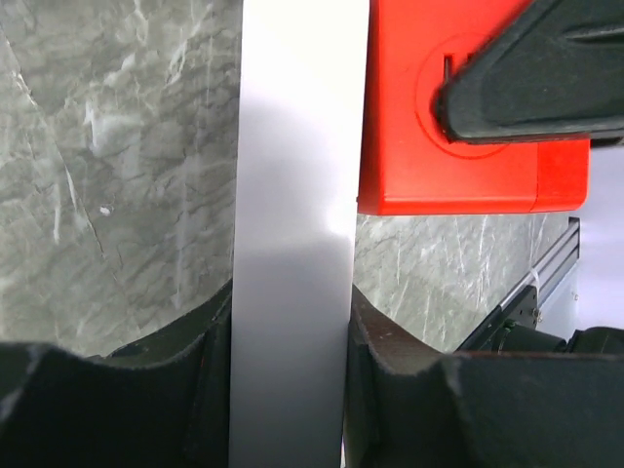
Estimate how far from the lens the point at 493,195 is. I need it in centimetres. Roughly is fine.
It's about 10 centimetres away.
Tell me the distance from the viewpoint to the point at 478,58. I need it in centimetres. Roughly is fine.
The point at 478,58 sits about 9 centimetres away.
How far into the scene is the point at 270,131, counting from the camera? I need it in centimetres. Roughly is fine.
Its depth is about 9 centimetres.
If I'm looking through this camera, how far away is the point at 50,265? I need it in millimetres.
The camera is 157 millimetres from the point at 50,265.
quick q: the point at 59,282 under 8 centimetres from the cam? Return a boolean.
False
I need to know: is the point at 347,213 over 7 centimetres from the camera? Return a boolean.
True
